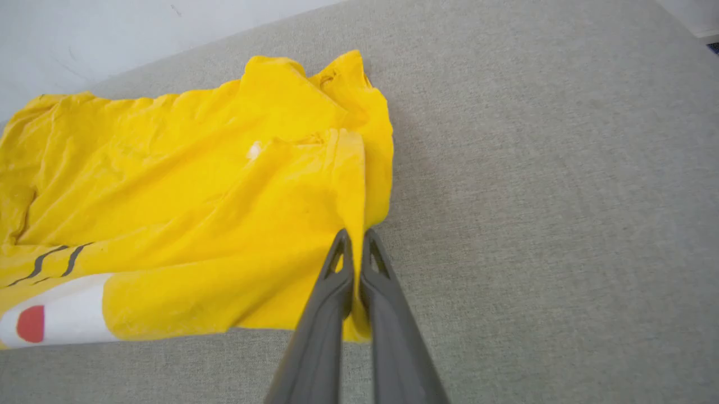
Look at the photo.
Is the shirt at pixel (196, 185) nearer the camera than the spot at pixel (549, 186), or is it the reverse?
When the shirt at pixel (196, 185) and the spot at pixel (549, 186) are compared by distance to the camera, the closer is the spot at pixel (549, 186).

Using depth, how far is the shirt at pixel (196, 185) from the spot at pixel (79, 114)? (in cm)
A straight line from the shirt at pixel (196, 185) to the spot at pixel (79, 114) would be 18.0 cm long.

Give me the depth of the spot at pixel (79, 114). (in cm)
The range from the camera to the spot at pixel (79, 114) is 26.0 cm.

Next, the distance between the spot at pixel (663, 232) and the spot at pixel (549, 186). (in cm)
The actual distance between the spot at pixel (663, 232) and the spot at pixel (549, 186) is close to 6.4 cm.

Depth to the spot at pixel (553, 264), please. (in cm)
From where the picture was taken, the spot at pixel (553, 264) is about 14.9 cm away.

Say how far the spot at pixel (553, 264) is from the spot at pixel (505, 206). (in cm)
The distance from the spot at pixel (553, 264) to the spot at pixel (505, 206) is 4.0 cm.

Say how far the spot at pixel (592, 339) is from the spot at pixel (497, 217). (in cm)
The actual distance between the spot at pixel (592, 339) and the spot at pixel (497, 217) is close to 7.6 cm.

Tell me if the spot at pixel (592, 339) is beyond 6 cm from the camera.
yes

